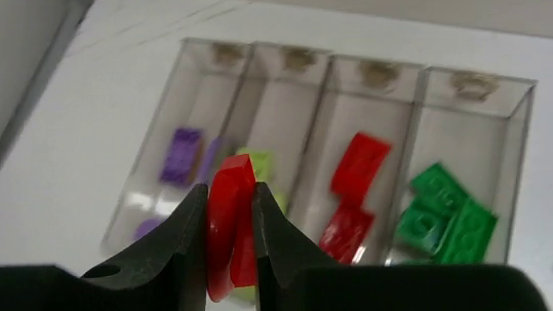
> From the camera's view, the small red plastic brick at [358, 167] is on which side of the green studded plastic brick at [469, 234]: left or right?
left
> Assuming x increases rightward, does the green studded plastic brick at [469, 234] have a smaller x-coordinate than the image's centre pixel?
no
